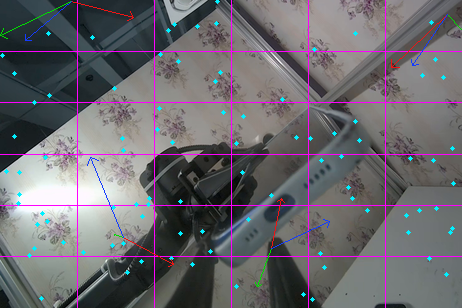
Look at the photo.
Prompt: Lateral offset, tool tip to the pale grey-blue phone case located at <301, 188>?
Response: 2.1 cm to the right

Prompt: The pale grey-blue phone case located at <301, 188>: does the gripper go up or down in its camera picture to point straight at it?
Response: Up

